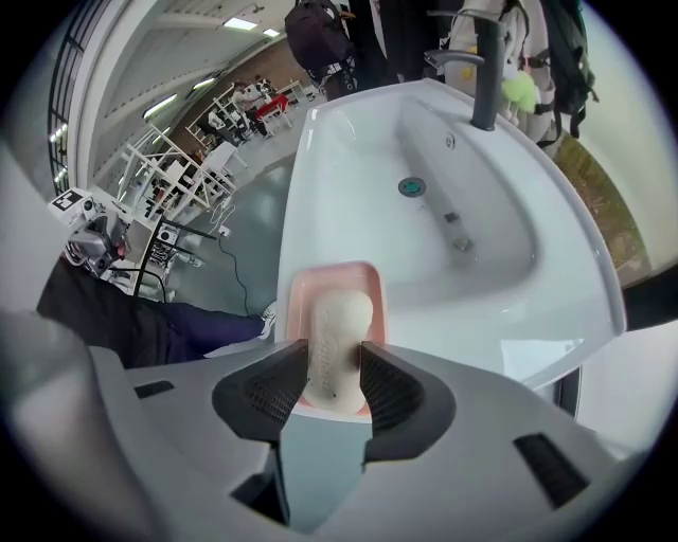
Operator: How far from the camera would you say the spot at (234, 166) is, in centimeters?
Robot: About 305.1 centimeters.
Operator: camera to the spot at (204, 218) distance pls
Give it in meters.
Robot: About 2.325 meters from the camera.
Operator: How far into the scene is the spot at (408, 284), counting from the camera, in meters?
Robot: Estimated at 0.233 meters.
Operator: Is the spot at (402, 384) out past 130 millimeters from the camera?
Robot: no
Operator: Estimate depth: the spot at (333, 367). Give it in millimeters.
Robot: Roughly 102 millimeters.
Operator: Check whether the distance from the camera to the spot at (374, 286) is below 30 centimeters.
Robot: yes
